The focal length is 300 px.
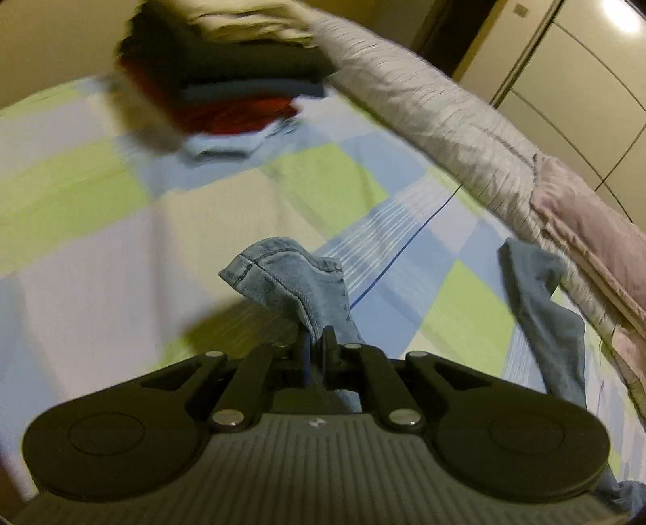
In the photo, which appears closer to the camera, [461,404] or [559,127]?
[461,404]

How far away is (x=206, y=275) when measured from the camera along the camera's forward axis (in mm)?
260

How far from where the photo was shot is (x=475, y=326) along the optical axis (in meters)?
0.371

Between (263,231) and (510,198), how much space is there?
1.678 feet

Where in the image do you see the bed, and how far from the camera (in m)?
(101,250), 0.225 m

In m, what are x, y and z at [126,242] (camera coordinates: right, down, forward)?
(-0.176, -0.022, 0.241)

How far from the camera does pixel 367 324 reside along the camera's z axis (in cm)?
30.4

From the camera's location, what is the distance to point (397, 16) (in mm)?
1693

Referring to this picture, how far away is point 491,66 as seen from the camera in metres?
1.434

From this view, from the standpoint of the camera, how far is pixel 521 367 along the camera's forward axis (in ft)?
1.195

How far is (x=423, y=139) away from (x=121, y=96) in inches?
22.01

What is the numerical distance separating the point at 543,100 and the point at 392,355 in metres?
2.020

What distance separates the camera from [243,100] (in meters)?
0.313

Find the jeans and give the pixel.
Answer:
(290,279)

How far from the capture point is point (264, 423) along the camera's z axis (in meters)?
0.065

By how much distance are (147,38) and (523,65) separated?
203.6cm

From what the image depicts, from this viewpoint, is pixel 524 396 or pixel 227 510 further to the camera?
pixel 524 396

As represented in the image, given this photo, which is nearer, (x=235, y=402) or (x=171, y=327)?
(x=235, y=402)

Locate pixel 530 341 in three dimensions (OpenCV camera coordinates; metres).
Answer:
(0.326, 0.118, 0.402)
